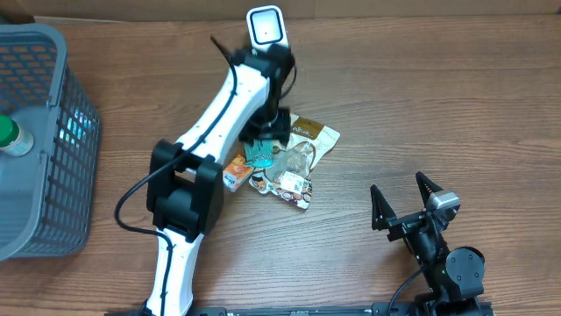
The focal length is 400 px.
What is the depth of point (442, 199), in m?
0.711
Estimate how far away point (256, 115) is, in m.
0.734
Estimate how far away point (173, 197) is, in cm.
54.3
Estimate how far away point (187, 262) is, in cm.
60.8
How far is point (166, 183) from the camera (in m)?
0.522
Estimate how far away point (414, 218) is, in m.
0.682
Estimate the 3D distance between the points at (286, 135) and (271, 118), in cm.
5.9
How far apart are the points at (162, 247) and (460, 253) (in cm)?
44.3
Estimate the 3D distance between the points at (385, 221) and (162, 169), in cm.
37.8
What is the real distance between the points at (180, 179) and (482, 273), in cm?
45.9
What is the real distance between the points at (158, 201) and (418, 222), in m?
0.426
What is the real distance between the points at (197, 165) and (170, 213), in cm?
7.8
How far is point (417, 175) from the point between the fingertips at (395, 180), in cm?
4.8
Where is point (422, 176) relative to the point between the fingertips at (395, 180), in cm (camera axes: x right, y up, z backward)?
5.0, 0.7, 0.3
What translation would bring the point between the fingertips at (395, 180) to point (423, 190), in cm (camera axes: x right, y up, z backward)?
5.6, -2.0, -0.9
